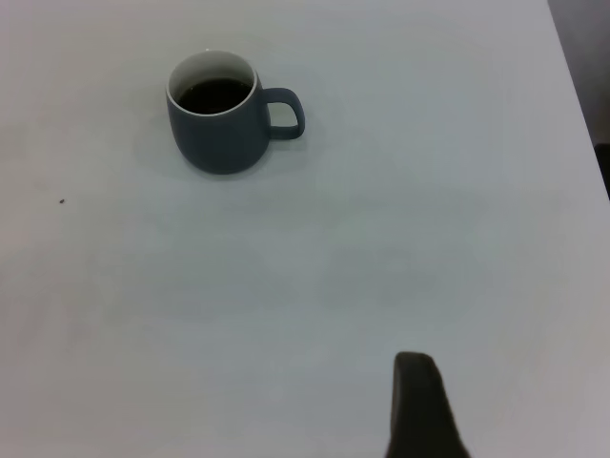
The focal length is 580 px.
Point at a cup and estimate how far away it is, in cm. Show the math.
Pixel: (225, 142)
Edge pixels: (196, 55), (259, 158)
Apparent size = √((259 − 196)² + (158 − 55)²) = 121 px
Actual size ≈ 11.5 cm
Distance = focal length × actual size / apparent size = 580 × 11.5 / 121 = 55.1 cm
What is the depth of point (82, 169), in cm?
57.1
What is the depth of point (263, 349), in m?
0.483
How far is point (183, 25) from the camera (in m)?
0.669
